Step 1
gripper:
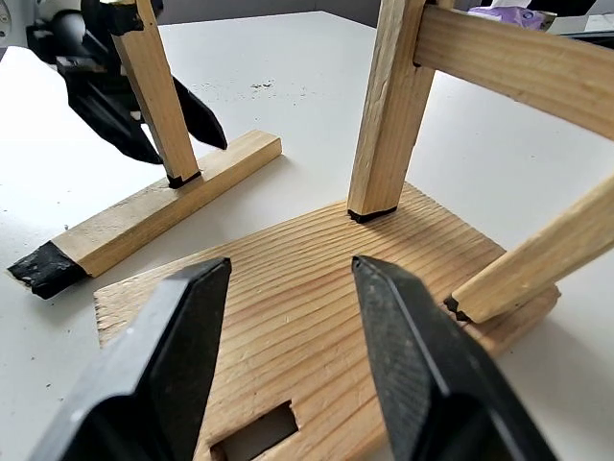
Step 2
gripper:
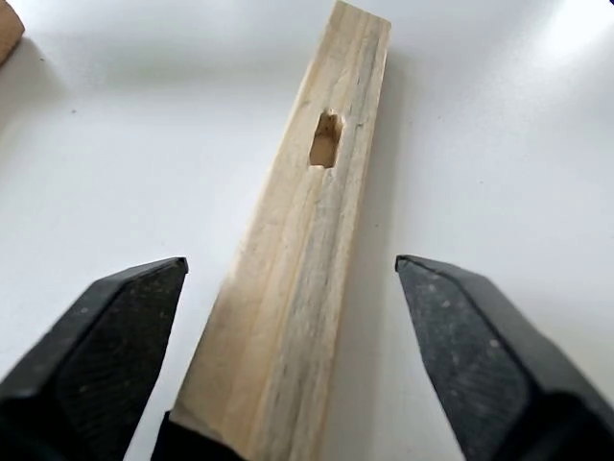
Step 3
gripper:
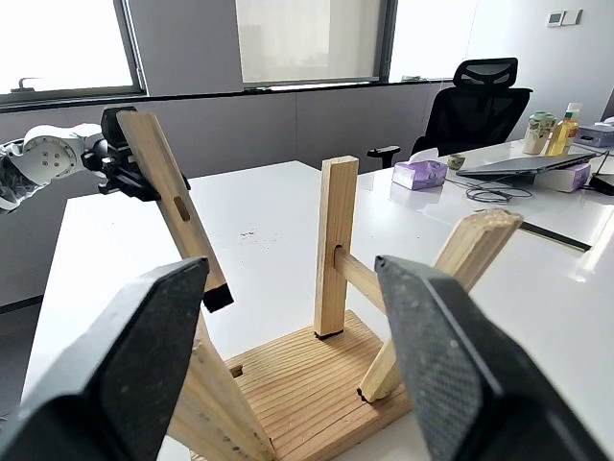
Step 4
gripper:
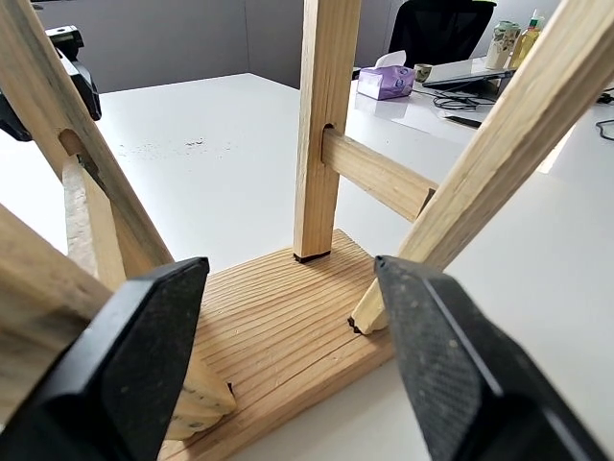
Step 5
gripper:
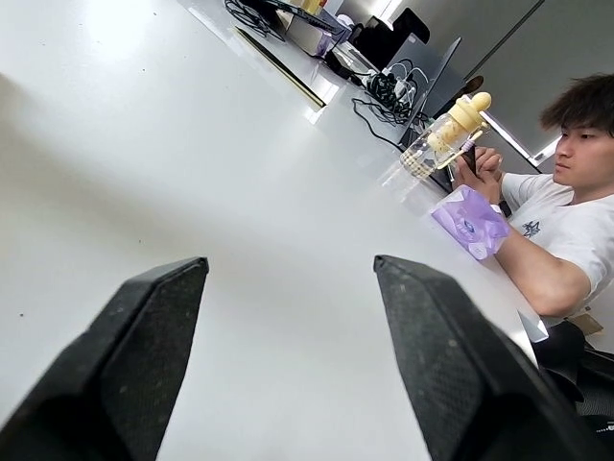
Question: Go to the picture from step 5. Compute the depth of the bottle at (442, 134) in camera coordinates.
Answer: About 585 millimetres

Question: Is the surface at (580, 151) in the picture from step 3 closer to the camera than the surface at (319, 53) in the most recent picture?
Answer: No

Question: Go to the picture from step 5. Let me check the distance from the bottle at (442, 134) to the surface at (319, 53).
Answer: About 437 millimetres

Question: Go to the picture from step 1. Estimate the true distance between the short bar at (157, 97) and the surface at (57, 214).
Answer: About 134 millimetres

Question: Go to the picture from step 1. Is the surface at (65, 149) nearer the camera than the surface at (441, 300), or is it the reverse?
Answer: The surface at (441, 300)

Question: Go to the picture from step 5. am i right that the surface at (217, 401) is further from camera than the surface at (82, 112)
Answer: No

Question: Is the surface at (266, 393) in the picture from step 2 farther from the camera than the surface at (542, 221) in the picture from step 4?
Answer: No

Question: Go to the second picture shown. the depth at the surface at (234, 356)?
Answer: About 80 millimetres

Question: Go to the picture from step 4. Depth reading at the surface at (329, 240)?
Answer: About 268 millimetres

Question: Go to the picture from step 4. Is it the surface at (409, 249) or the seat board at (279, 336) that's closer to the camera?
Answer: The surface at (409, 249)

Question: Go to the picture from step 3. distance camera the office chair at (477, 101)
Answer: About 1521 millimetres

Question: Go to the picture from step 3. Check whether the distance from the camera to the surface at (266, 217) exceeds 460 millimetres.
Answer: Yes

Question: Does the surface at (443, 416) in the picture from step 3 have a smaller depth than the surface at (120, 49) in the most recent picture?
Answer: Yes

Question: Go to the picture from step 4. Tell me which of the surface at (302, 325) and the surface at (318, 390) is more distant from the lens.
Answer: The surface at (302, 325)

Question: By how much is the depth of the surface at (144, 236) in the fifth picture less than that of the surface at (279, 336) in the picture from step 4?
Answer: 43 millimetres

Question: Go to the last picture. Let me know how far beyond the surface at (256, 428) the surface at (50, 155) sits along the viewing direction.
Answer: About 26 millimetres

